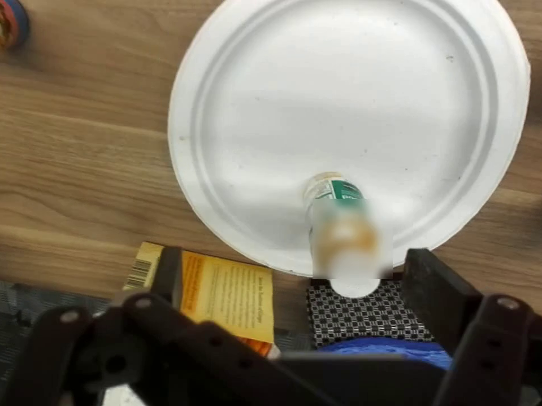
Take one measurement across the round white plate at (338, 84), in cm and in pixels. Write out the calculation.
True size ≈ 21.7 cm
Edges: (169, 148), (516, 148)
Apparent size = 516 − 169 = 347 px
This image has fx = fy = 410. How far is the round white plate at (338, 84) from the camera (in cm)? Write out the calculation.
Depth = focal length × true size / apparent size = 410 × 21.7 / 347 = 25.6 cm
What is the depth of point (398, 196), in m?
0.30
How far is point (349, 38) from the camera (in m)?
0.25
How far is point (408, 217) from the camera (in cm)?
30.1
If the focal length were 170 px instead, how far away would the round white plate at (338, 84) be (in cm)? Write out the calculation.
Depth = focal length × true size / apparent size = 170 × 21.7 / 347 = 10.6 cm
